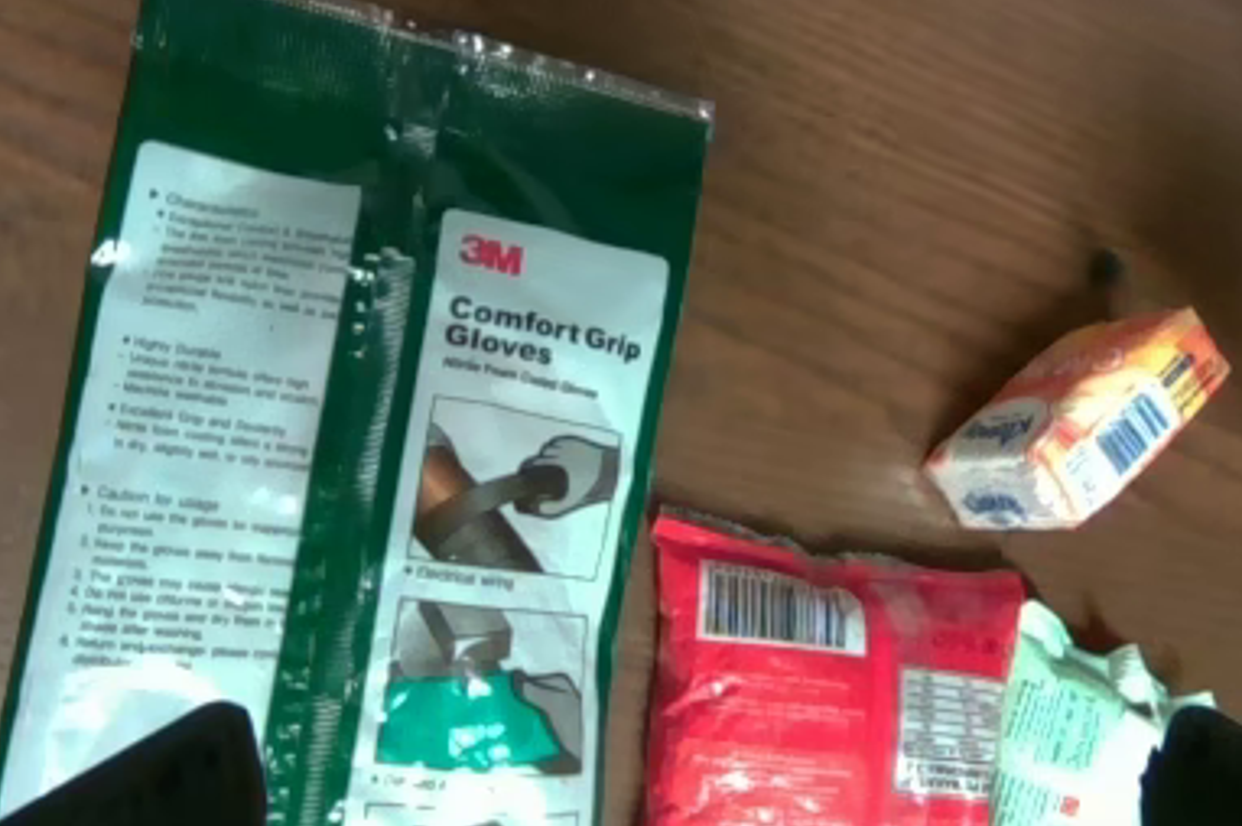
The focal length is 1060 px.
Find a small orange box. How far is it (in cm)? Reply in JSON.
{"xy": [1084, 417], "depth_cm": 27.7}
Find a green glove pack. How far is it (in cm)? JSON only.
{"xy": [388, 258], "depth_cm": 25.3}
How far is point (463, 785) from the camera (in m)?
0.248
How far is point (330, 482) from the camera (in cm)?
24.5
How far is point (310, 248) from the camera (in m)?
0.248
